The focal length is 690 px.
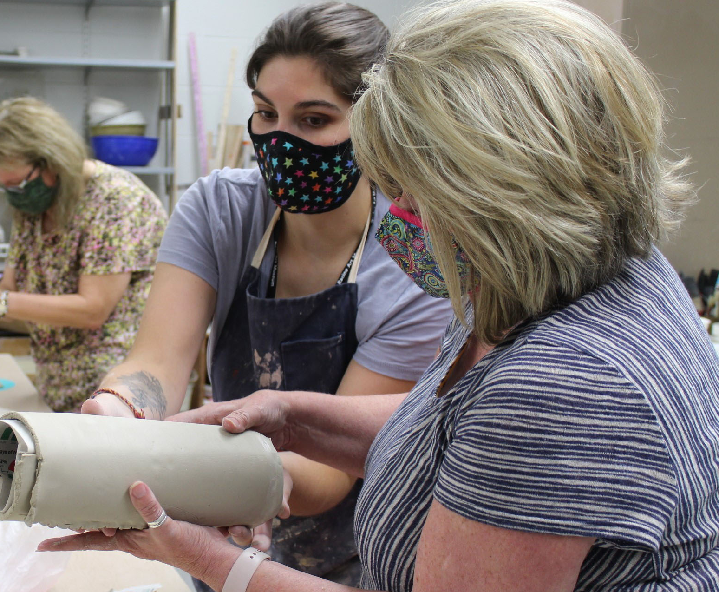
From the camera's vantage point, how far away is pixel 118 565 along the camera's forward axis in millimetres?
1212

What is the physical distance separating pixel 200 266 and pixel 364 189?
1.21ft

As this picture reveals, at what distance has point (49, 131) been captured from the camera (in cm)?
228

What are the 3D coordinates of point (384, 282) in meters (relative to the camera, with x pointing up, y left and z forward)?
(0.03, -0.05, 1.37)

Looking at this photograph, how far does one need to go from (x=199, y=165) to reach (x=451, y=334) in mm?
3441

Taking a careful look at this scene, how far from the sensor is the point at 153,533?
0.86 m

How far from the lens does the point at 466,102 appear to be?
708 mm

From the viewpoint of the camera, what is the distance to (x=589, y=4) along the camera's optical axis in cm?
195

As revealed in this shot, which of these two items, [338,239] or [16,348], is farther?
[16,348]

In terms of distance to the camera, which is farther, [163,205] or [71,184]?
[163,205]

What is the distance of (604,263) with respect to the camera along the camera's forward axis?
2.41 ft

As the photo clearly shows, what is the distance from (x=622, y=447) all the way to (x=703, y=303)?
1.77 metres

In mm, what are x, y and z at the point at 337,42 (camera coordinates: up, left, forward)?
(459, 39, 1243)

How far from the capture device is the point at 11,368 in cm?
257

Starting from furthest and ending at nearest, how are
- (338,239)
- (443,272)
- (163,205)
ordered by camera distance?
1. (163,205)
2. (338,239)
3. (443,272)

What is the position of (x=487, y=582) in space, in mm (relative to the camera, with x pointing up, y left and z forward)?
(-272, -122, 650)

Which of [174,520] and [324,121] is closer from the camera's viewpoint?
[174,520]

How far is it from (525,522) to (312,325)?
0.80m

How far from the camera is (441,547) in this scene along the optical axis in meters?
0.68

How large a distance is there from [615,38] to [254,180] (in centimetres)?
87

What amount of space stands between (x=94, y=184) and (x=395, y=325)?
1.47 meters

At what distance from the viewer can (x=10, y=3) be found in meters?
3.74

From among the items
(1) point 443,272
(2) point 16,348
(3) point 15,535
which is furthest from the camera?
(2) point 16,348
